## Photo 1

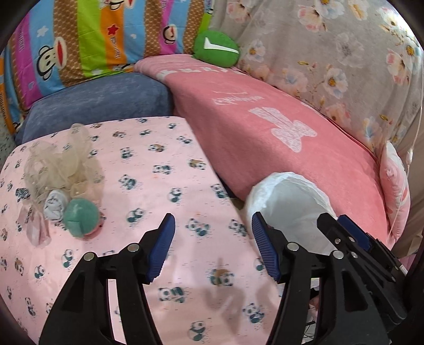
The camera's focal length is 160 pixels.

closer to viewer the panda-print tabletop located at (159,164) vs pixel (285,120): the panda-print tabletop located at (159,164)
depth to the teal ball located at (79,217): 169 millimeters
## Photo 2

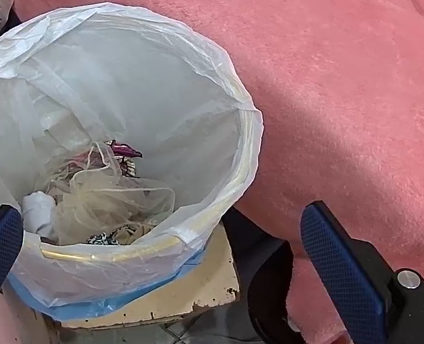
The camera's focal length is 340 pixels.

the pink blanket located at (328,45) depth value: 328 millimeters
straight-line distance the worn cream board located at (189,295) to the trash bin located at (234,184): 260 millimeters
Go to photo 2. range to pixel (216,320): 904 millimeters
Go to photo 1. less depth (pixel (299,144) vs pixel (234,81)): pixel (299,144)
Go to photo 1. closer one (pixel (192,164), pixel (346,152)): pixel (192,164)
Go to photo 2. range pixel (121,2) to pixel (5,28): 393 millimeters
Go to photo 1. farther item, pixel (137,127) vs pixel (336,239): pixel (137,127)
